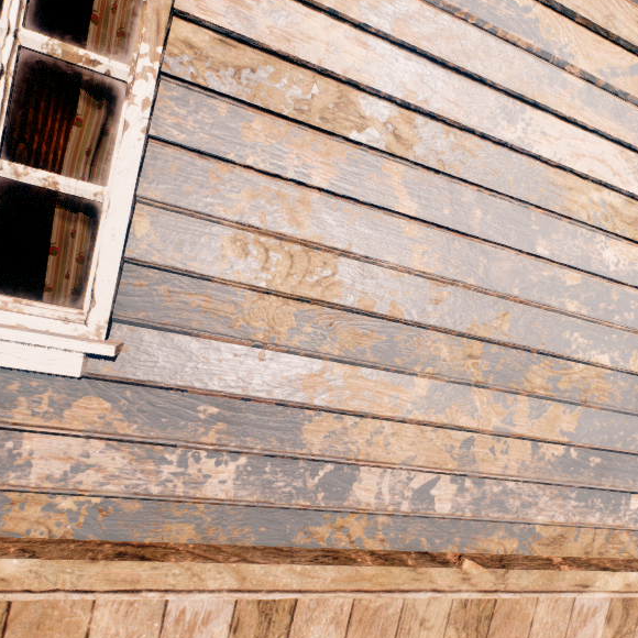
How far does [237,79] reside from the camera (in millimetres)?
1253

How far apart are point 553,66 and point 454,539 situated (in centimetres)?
223

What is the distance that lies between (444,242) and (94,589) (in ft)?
6.09

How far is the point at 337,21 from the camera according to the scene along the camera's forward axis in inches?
52.7

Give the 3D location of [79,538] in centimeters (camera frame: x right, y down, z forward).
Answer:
(-87, 79, 126)

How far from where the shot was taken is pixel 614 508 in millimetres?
1963

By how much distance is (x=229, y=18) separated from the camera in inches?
48.2

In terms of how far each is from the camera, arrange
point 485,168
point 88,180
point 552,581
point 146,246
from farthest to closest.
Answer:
point 552,581, point 485,168, point 88,180, point 146,246

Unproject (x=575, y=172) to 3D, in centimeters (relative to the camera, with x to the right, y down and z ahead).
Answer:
(120, -69, 168)

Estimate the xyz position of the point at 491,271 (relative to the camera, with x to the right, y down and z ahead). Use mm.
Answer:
(778, -217, 1611)

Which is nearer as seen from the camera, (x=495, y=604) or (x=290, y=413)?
(x=290, y=413)

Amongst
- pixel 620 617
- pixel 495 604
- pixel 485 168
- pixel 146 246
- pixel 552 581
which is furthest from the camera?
pixel 620 617

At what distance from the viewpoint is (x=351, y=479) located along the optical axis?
1.53 metres

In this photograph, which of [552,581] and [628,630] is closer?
[552,581]

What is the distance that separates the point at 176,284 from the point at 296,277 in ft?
1.46

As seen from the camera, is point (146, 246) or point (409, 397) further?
point (409, 397)

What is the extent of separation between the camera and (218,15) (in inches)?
47.8

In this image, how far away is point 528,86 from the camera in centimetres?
157

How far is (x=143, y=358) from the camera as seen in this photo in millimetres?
1259

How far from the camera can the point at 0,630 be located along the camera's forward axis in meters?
1.32

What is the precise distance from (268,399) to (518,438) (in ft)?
4.12

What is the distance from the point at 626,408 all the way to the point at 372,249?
1.66 metres

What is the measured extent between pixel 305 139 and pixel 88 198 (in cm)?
81
